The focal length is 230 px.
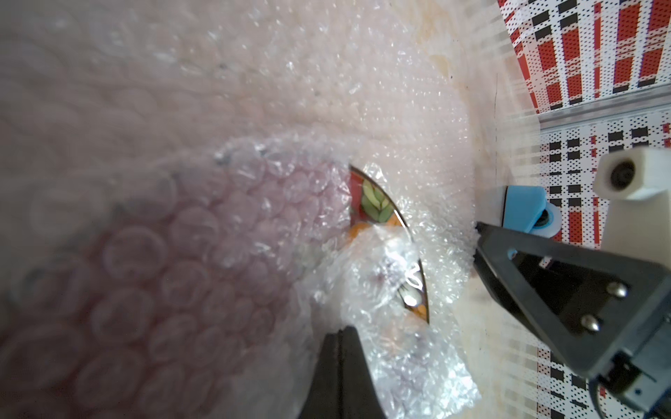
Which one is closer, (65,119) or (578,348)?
(65,119)

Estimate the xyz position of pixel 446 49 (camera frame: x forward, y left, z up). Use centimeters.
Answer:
(19.3, -9.0, 12.1)

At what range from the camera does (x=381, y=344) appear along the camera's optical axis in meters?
0.11

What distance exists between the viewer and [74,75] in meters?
0.06

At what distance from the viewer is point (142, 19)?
0.06 m

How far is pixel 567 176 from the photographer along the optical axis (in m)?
0.58

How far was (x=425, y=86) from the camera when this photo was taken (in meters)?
0.17

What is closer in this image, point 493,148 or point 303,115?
point 303,115

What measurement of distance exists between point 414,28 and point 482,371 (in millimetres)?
311

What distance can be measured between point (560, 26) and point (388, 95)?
0.51 m

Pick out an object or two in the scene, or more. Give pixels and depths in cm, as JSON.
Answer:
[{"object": "blue tape dispenser", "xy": [526, 207], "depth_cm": 31.2}]

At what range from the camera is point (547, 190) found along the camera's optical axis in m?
0.60

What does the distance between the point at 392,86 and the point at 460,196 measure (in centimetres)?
11.4

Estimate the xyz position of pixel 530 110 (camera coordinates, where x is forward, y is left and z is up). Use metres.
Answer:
(0.469, -0.387, 0.180)

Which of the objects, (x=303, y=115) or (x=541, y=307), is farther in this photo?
(x=541, y=307)

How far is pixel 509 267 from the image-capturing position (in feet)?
0.47

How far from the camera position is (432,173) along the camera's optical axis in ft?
0.56

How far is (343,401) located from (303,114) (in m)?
0.09
